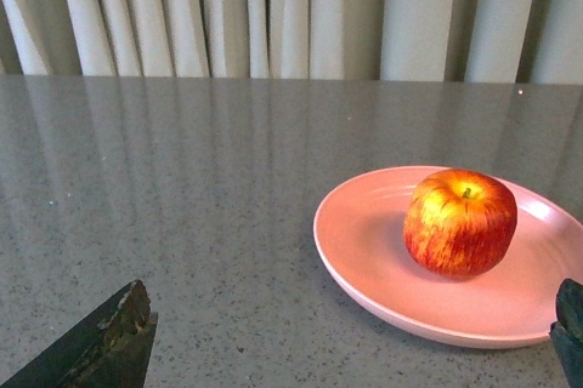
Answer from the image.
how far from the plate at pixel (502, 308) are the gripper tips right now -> 246 millimetres
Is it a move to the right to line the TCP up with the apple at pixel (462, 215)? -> Yes
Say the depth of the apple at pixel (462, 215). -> 293 millimetres
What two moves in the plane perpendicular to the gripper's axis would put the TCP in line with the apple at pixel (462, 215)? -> 89 millimetres right, then 93 millimetres down
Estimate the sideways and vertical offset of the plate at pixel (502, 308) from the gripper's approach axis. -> 120 millimetres right, then 153 millimetres down
